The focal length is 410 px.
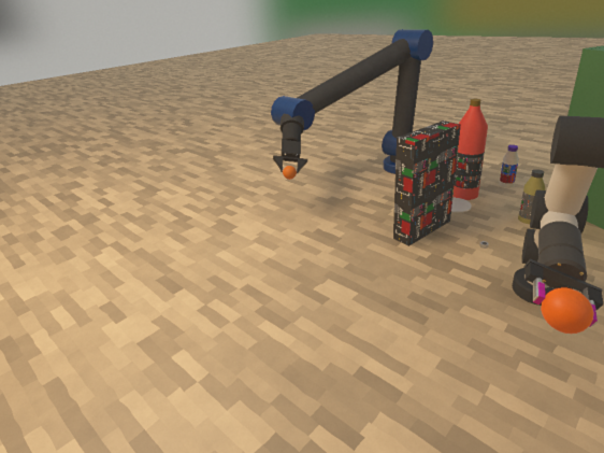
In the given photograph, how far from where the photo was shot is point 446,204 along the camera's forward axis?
1144mm

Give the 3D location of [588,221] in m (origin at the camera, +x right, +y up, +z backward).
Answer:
(0.812, 0.017, -1.131)

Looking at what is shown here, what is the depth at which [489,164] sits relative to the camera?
60.33 inches

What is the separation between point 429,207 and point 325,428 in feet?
2.102

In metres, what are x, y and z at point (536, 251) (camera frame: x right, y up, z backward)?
(0.482, -0.049, -0.824)

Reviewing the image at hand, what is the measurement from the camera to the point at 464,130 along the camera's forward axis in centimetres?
119.7

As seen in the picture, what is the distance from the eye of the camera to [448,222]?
1.186 meters

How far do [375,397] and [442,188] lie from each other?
0.609 meters

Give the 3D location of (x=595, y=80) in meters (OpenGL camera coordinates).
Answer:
(0.757, 0.376, -1.008)

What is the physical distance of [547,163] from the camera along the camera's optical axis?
4.928ft

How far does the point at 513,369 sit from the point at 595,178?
664mm

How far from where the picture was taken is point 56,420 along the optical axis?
730mm

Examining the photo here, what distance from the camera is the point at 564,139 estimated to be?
1.968 ft

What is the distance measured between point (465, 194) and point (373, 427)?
0.858 metres

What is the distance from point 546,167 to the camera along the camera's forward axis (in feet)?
4.821

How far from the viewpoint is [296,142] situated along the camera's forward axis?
47.45 inches
